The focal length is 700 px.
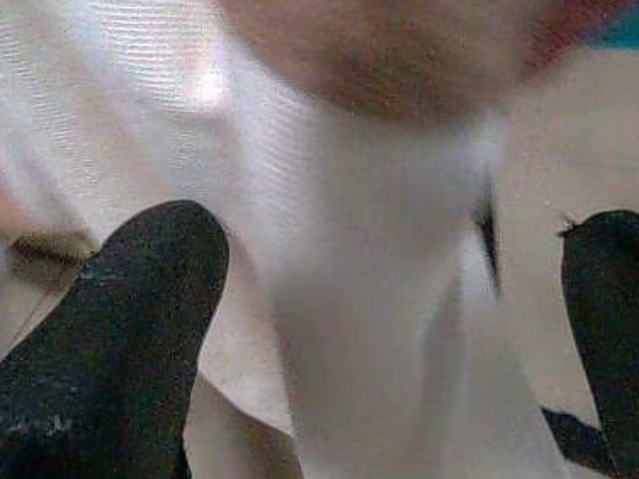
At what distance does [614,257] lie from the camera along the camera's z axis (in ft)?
0.288

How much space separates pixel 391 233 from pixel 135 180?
5.6 cm

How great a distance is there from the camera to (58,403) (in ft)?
0.203

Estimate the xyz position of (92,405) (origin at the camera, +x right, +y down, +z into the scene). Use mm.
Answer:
(-20, 15, 63)

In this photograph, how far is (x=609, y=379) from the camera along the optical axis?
90 millimetres

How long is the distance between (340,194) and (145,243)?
2.6cm

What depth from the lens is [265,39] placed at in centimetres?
7.7

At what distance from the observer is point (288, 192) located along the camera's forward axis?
0.094 metres

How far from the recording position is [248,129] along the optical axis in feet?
0.294

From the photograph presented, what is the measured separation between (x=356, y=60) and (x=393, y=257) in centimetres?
3.8

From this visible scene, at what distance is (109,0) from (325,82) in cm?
4.1

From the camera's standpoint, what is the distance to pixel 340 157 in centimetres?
8.7

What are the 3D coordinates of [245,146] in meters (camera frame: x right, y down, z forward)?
(-0.010, -0.013, 0.093)

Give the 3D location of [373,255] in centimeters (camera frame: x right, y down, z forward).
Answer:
(0.8, 0.2, 10.3)

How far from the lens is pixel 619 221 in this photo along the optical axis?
9.1cm

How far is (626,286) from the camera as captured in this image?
0.085 meters

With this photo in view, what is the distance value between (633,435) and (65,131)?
4.26 inches
